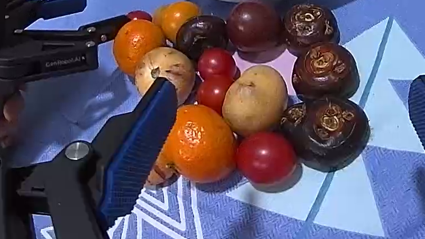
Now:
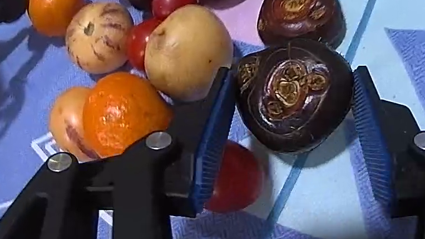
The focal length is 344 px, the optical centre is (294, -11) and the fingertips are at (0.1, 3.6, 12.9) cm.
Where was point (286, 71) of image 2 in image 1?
[322, 106]
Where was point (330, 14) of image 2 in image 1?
[348, 69]
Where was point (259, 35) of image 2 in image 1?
[293, 85]
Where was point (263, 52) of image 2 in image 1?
[307, 101]
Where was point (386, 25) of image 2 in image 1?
[390, 77]
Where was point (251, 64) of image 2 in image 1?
[300, 109]
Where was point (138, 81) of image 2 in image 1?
[209, 114]
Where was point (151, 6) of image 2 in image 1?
[201, 55]
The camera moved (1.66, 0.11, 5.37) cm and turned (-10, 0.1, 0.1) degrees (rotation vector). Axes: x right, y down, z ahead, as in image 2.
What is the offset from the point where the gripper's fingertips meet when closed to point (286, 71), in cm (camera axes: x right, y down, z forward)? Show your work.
Match in image 1: (322, 106)
Lens distortion: too large to triangulate
Estimated depth: about 11.5 cm
Right of the camera = (x - centre x) * depth / focal length = (286 - 294) * 11.5 / 344 = -0.3 cm
Down from the camera = (y - centre y) * depth / focal length = (71 - (-11)) * 11.5 / 344 = 2.7 cm
Offset = (right, down, depth) - fingertips = (-0.3, 2.7, 11.5) - (0.1, 3.6, 12.9) = (-0.4, -0.9, -1.4) cm
Between the fingers? maybe
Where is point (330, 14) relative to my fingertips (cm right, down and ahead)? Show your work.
Match in image 1: (348, 69)
Lens distortion: too large to triangulate
Estimated depth: about 15.7 cm
Right of the camera = (x - centre x) * depth / focal length = (330 - 294) * 15.7 / 344 = 1.6 cm
Down from the camera = (y - centre y) * depth / focal length = (14 - (-11)) * 15.7 / 344 = 1.1 cm
Offset = (right, down, depth) - fingertips = (1.6, 1.1, 15.7) - (0.1, 3.6, 12.9) = (1.5, -2.5, 2.8) cm
Between the fingers? no
